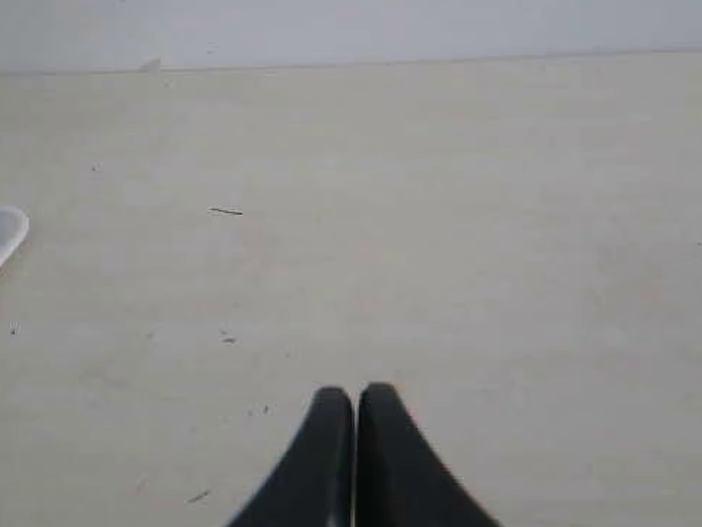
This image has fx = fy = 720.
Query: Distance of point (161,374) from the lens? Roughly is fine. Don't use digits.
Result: fourteen inches
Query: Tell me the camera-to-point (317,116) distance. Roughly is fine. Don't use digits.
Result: twenty-three inches
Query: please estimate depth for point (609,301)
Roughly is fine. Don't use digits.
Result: fifteen inches
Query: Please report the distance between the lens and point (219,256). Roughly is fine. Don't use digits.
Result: seventeen inches
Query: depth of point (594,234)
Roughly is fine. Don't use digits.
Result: seventeen inches
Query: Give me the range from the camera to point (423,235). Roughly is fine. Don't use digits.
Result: eighteen inches
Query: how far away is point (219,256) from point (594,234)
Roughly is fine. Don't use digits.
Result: nine inches
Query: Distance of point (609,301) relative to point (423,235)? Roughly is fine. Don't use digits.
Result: five inches
